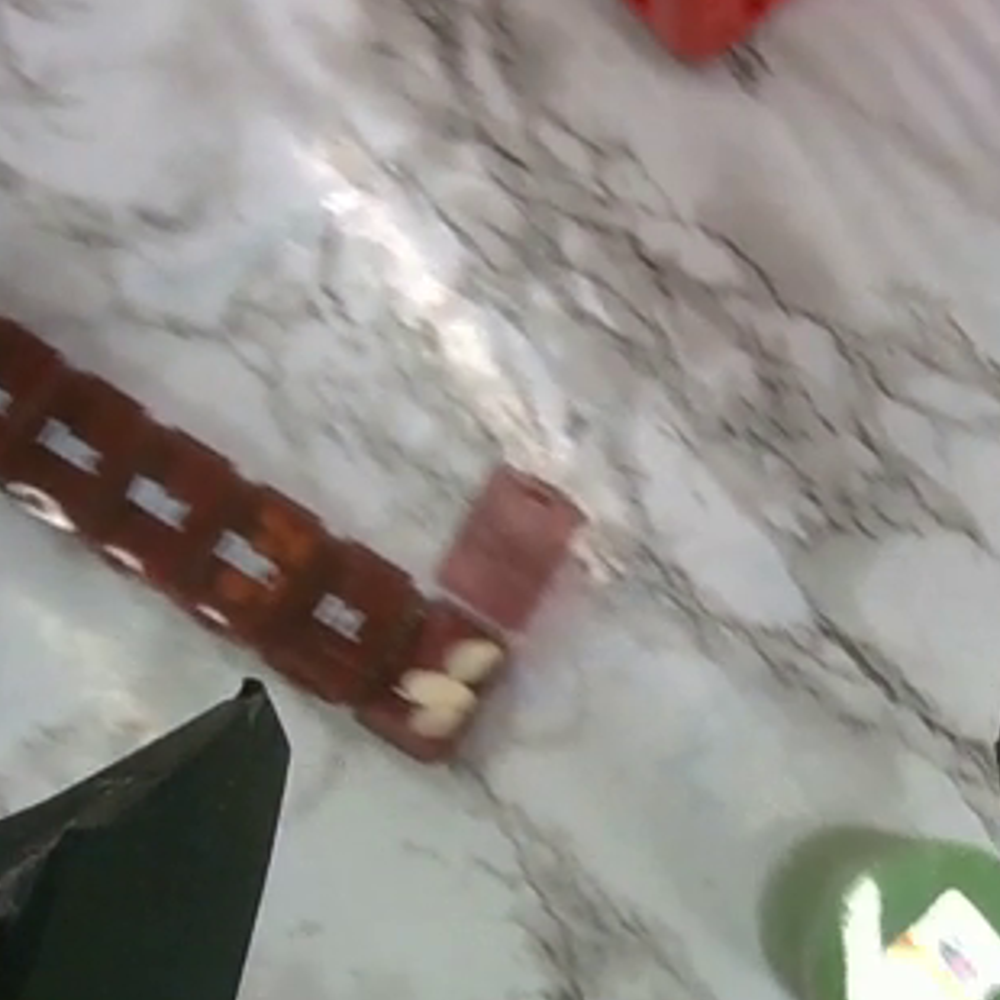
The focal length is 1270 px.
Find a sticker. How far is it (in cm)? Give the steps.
Pixel: (950, 943)
Endpoints: (919, 917), (992, 995)
Size in pixels = sqrt((992 - 919)**2 + (995 - 917)**2) = 107 px
Physical size ~ 2.0 cm
Distance from the camera = focal length * physical size / size in pixels = 1270 * 2.0 / 107 = 23.7 cm
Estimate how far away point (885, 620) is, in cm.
36.0
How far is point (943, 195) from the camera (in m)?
0.384
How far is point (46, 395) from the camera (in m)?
0.336
